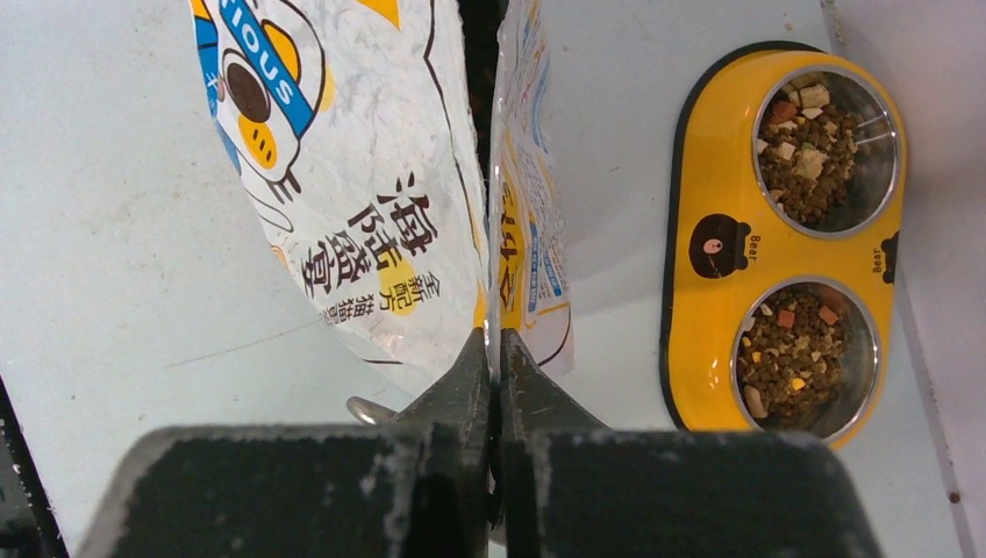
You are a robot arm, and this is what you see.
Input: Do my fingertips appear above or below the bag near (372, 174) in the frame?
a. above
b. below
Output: b
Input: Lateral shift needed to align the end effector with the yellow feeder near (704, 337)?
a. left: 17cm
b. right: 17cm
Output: b
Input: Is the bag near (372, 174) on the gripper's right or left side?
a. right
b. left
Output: b
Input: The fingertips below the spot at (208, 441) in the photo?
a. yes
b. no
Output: b
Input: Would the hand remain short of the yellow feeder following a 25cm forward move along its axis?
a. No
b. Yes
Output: a
